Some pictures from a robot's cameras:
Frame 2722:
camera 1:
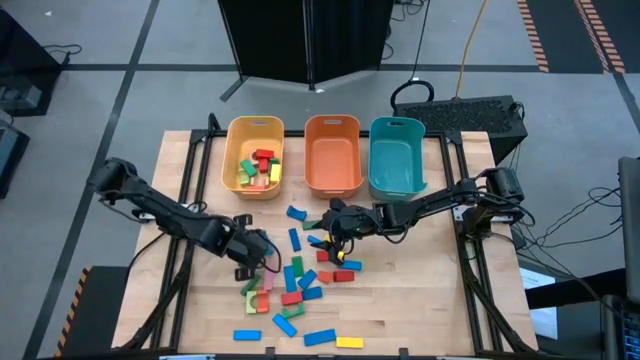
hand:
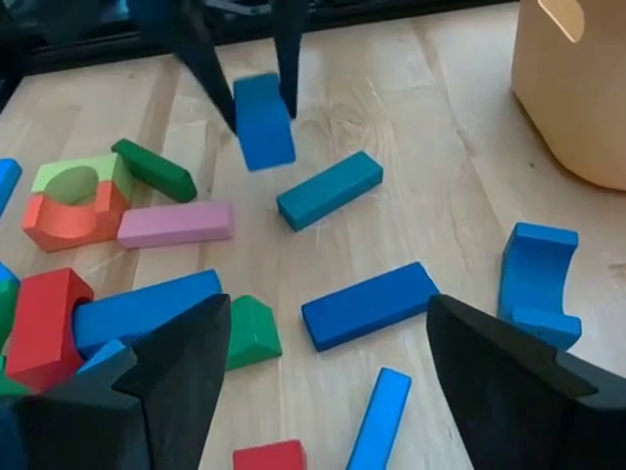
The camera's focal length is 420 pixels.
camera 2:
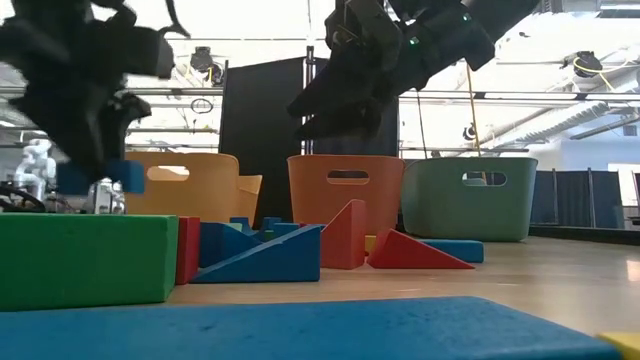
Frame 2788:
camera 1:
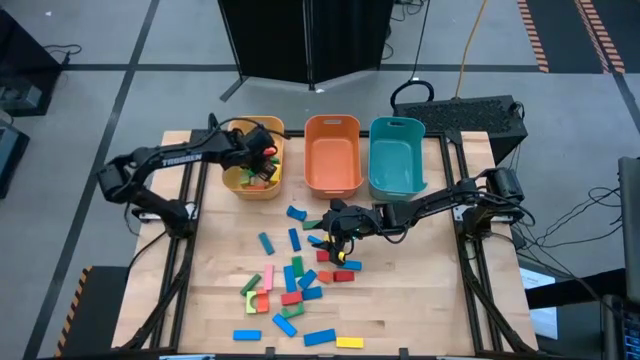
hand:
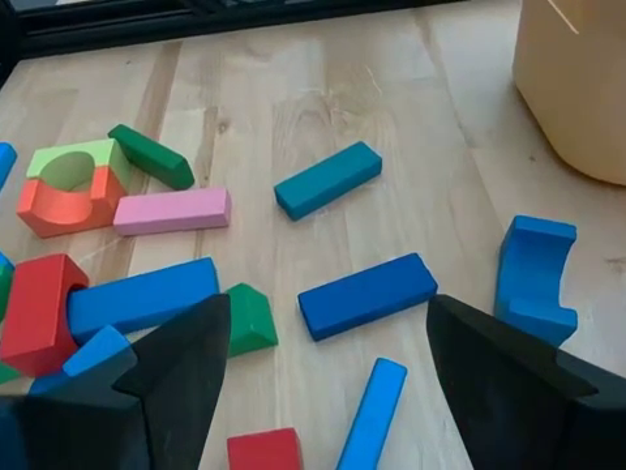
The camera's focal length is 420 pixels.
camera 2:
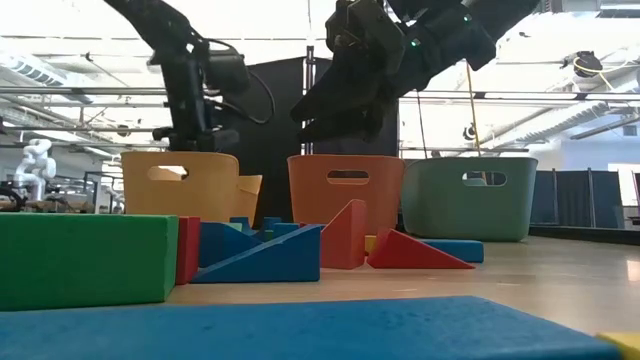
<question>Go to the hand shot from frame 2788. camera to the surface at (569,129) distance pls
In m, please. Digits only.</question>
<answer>0.267</answer>
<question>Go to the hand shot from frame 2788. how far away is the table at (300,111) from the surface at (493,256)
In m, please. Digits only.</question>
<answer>0.187</answer>
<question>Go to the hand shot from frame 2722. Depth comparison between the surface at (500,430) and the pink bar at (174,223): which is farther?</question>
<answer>pink bar at (174,223)</answer>
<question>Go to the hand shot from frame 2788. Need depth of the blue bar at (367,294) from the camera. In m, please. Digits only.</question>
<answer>0.227</answer>
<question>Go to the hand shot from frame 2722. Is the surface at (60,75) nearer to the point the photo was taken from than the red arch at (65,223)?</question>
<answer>no</answer>
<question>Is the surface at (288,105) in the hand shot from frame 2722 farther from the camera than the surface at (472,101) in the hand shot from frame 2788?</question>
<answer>no</answer>
